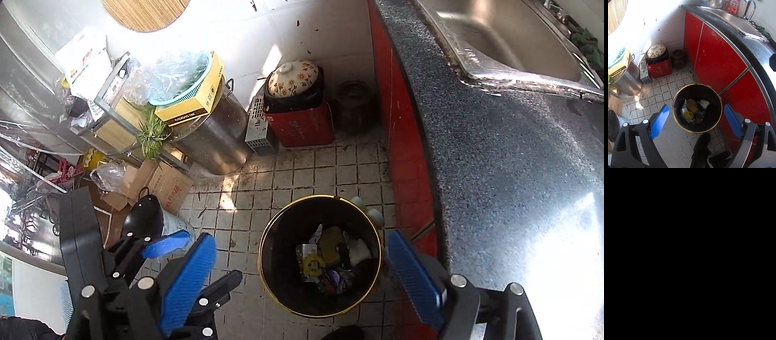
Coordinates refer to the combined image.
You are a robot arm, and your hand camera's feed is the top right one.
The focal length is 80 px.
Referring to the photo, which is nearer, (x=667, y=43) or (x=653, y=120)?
(x=653, y=120)

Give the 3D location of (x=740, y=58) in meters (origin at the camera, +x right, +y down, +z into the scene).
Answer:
(0.191, -0.102, 0.264)

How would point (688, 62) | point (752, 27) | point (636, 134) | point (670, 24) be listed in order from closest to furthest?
1. point (636, 134)
2. point (752, 27)
3. point (670, 24)
4. point (688, 62)

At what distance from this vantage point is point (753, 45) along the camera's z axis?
202mm

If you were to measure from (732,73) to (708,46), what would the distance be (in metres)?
0.239

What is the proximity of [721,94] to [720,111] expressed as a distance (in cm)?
16.2

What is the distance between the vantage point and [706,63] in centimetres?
56.0

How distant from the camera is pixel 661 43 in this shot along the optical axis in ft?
2.690

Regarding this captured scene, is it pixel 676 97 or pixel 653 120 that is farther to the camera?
pixel 676 97

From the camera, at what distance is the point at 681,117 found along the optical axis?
1.590 feet

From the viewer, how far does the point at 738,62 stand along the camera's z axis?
0.282 m

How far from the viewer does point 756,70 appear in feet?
0.594

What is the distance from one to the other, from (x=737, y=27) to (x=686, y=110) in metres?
0.553

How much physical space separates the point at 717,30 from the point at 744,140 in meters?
0.421

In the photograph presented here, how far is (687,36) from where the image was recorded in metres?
0.739

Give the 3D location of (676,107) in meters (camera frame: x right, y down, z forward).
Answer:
(-0.083, 0.127, 0.417)

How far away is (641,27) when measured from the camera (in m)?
0.529
